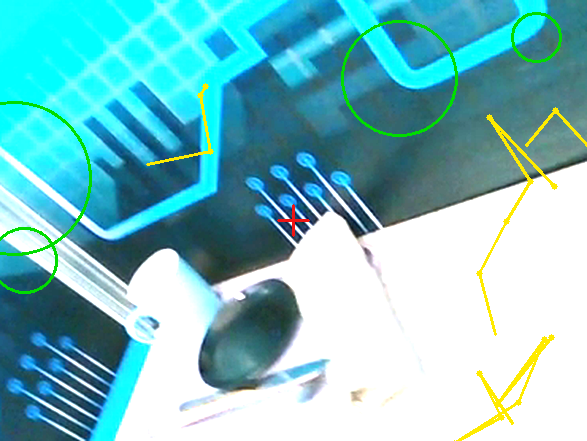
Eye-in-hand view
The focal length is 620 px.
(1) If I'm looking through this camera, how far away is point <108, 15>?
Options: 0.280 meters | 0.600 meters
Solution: 0.600 meters
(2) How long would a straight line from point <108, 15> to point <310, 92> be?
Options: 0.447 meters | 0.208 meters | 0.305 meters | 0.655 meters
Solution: 0.208 meters
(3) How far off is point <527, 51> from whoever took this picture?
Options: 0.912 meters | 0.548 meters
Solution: 0.548 meters
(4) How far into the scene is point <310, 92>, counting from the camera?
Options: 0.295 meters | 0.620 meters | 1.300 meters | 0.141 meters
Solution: 0.620 meters
